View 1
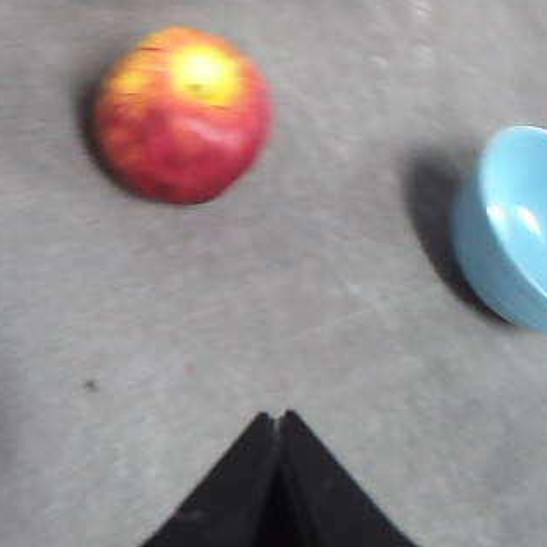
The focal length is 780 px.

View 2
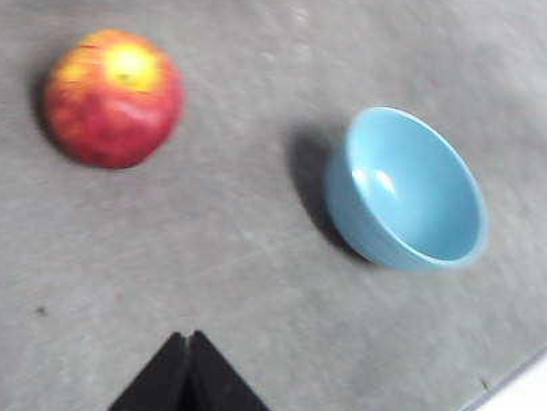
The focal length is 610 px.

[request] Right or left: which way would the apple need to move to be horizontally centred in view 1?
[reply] right
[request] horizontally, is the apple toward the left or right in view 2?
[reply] left
